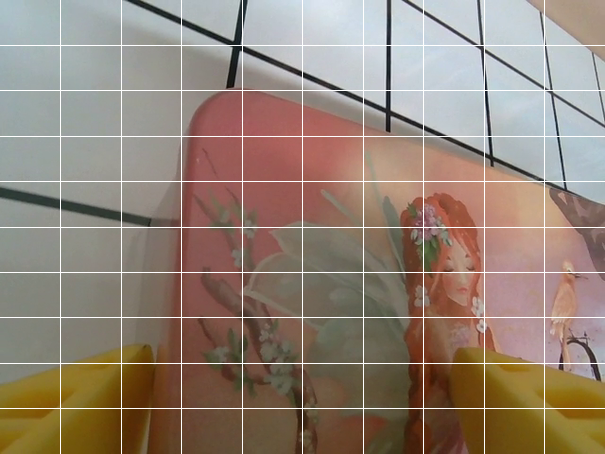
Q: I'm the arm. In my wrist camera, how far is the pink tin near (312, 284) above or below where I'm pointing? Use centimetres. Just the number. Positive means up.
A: +2.5
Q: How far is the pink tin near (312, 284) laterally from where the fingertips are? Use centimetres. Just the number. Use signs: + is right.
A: +0.1
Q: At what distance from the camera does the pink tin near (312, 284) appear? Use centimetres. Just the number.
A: 8.2
